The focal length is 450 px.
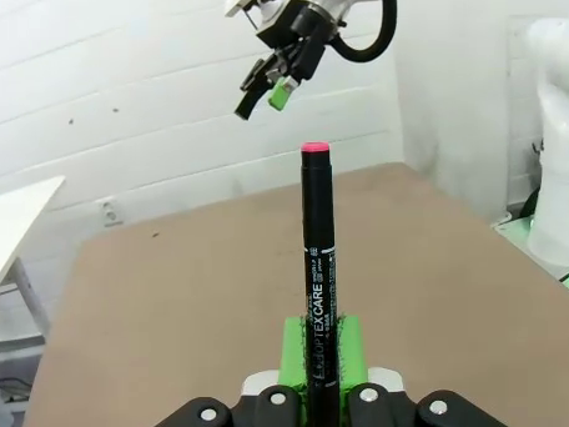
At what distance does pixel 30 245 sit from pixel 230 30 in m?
1.190

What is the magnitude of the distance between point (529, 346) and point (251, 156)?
4.759 ft

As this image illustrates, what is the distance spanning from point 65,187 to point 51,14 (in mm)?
668

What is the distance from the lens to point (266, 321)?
47.0 cm

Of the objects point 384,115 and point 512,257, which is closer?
point 512,257

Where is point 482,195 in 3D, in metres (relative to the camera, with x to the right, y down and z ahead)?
(0.916, -0.087, 1.965)

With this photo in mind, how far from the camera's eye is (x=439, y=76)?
5.591ft

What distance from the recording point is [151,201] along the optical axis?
5.686 ft

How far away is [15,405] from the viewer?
1518 mm

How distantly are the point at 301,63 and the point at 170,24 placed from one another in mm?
1131

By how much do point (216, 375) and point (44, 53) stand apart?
4.869ft

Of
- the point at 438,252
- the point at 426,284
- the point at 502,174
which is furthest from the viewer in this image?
the point at 502,174

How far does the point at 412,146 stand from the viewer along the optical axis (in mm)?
1811

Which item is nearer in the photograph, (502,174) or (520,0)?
(520,0)

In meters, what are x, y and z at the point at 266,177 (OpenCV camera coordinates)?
(-0.072, -0.140, 1.774)

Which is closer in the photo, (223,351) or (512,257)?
(223,351)

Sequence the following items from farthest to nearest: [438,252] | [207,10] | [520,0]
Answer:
[520,0], [207,10], [438,252]

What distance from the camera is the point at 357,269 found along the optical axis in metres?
0.527

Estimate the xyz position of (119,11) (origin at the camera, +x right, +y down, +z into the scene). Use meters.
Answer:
(-0.585, -0.706, 1.412)

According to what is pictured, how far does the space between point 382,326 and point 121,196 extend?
1.479m

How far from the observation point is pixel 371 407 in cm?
10.4

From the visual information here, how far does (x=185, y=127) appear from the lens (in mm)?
1636

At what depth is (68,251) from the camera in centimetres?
175.6
